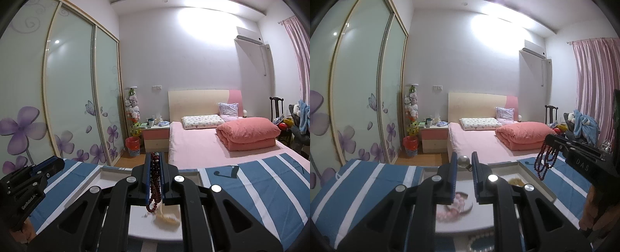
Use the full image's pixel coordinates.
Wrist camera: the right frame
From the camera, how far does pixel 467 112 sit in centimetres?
220.7

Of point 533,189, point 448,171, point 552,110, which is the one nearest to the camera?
point 533,189

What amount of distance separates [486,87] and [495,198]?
2.37 m

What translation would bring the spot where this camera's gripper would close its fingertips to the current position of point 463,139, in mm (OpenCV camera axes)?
(-21, 128, 1362)

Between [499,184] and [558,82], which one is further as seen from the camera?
[558,82]

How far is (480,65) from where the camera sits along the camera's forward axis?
83.57 inches

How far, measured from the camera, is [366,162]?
336mm

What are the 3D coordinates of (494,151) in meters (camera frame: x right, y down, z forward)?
(0.311, 0.261, 1.213)

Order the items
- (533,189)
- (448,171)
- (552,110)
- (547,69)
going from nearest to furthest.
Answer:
(533,189)
(448,171)
(552,110)
(547,69)

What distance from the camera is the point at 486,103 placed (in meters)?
2.24

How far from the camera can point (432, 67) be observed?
6.467 feet

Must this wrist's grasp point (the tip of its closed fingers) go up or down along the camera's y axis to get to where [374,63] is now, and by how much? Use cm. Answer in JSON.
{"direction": "up", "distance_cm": 75.7}

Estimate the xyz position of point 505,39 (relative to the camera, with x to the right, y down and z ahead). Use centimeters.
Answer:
(93.2, -198.4, 205.6)

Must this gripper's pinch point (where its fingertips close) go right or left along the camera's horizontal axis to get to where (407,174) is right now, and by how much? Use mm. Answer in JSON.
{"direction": "left", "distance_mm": 186}

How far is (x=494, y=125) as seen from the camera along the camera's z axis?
189.0 cm

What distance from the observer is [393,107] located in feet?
5.21

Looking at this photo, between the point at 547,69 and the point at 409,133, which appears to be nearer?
the point at 409,133

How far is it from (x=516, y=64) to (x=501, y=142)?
1.94 m

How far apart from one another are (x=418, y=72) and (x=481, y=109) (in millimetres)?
1407

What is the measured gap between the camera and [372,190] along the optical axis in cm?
22.5

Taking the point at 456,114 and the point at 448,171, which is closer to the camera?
the point at 448,171

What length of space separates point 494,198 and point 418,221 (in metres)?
0.05

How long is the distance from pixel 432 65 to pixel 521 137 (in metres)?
1.92

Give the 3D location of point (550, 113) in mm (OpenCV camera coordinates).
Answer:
(1928, -302, 2179)

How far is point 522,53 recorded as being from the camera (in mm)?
2205

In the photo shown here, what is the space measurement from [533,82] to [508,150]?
2.16 meters

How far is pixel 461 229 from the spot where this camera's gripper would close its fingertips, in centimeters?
17.3
